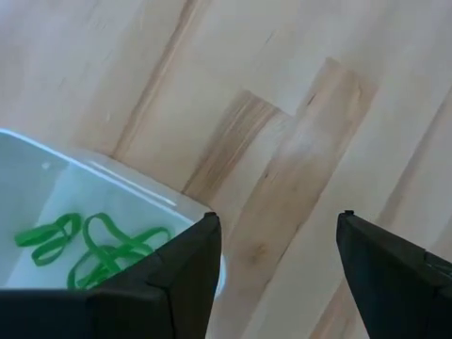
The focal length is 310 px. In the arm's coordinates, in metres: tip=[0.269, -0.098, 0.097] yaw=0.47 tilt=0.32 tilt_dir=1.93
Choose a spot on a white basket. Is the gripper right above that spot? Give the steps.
White basket: pixel (19, 184)
Where the gripper would land: (262, 195)
Error right in the picture ≈ -0.154 m
Error up in the picture ≈ 0.010 m
Picture right, in the arm's axes = (cos(yaw), sin(yaw)) = (cos(0.47), sin(0.47)) = (0.892, 0.453)
Picture up, in the arm's axes = (-sin(yaw), cos(yaw)) = (-0.453, 0.892)
Move = error right * picture right + error up * picture up = -0.154 * (0.892, 0.453) + 0.010 * (-0.453, 0.892) = (-0.142, -0.061) m
Target = tip + move = (0.269, -0.098) + (-0.142, -0.061) = (0.127, -0.159) m
Length of the move = sqrt((-0.142)^2 + (-0.061)^2) = 0.155 m
Lined up (within 0.02 m)? 0.155 >= 0.02, so no
